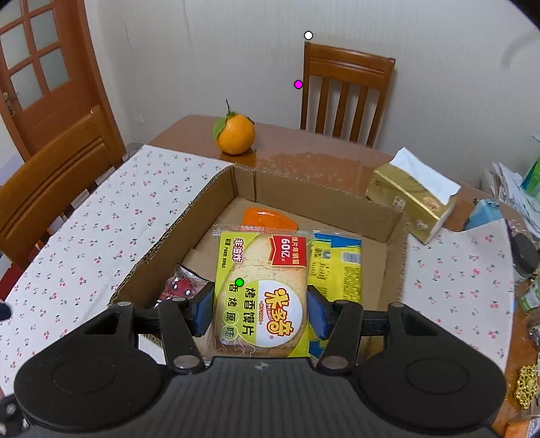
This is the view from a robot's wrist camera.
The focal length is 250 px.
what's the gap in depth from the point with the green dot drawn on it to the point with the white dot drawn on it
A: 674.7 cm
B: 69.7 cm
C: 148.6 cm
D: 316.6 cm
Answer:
B
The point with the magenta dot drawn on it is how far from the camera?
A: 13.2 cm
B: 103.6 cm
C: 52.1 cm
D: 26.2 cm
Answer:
B
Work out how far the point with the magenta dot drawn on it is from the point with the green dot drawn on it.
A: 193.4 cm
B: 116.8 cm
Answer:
B
